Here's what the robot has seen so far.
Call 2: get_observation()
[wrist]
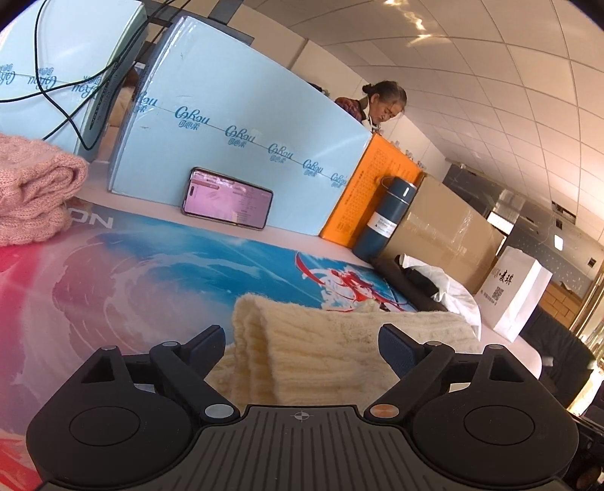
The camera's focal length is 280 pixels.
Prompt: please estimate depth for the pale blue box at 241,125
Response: Roughly 0.404 m.

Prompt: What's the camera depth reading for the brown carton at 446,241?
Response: About 0.767 m from the camera.

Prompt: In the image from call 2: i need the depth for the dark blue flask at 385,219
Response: Approximately 0.659 m.

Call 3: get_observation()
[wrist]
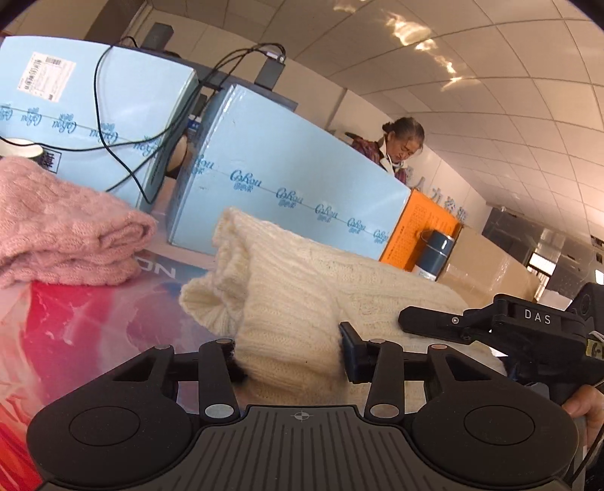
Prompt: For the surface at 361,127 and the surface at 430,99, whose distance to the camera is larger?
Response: That would be the surface at 361,127.

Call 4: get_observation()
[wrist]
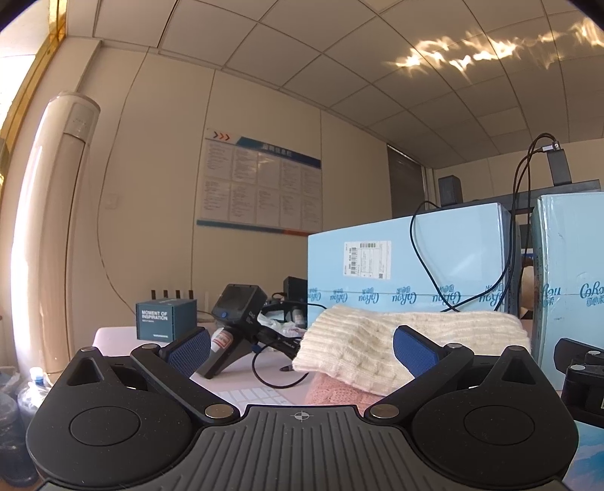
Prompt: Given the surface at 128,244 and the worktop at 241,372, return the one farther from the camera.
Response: The surface at 128,244 sits farther back.

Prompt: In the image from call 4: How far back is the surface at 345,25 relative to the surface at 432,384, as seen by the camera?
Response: It's 1.438 m deeper.

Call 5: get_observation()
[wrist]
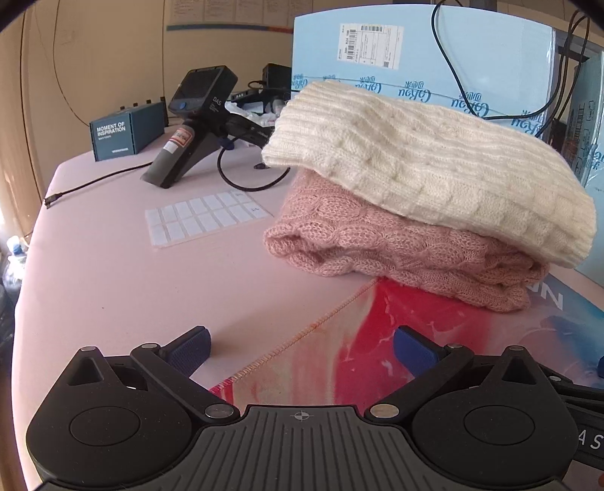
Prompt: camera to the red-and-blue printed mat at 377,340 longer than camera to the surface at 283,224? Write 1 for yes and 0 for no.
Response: 0

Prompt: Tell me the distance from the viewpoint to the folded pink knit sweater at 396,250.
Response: The folded pink knit sweater at 396,250 sits about 0.157 m away.

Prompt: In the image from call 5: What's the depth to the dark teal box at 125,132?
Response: 0.455 m.

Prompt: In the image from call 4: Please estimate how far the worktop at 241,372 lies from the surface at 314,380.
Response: Straight line: 0.217 m.

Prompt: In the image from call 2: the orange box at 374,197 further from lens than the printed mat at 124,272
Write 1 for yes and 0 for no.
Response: 1

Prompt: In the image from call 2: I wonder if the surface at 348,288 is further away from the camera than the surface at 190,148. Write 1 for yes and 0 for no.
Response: 1

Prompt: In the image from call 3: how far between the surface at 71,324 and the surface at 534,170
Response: 4.505 m

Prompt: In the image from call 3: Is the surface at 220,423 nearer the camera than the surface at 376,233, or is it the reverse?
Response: The surface at 220,423 is nearer the lens.

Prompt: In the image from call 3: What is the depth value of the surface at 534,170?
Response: Maybe 2.800 m.

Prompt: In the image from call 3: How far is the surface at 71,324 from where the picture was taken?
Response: Looks like 0.171 m.

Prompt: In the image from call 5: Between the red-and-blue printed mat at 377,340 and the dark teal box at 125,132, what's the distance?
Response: It's about 0.597 m.

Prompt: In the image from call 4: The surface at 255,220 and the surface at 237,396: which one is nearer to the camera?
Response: Should be the surface at 237,396.

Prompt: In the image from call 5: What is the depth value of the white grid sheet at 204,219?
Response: Maybe 0.265 m.

